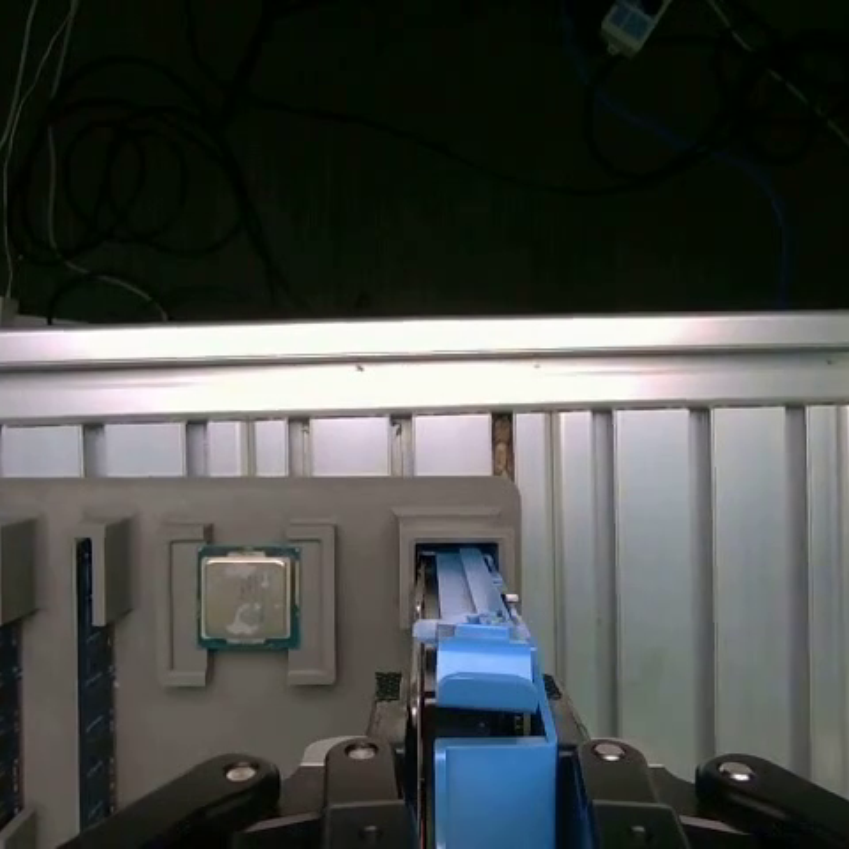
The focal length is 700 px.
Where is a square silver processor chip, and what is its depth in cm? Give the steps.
Location: (244, 588)
Opposite edges: (200, 597), (290, 597)
Span in the image = 290 - 200 = 90 px
Real span ≈ 3.3 cm
Distance from the camera = focal length × real span / span in the image = 700 × 3.3 / 90 = 25.7 cm
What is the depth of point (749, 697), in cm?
28.4
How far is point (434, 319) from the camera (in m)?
0.276
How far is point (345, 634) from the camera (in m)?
0.266
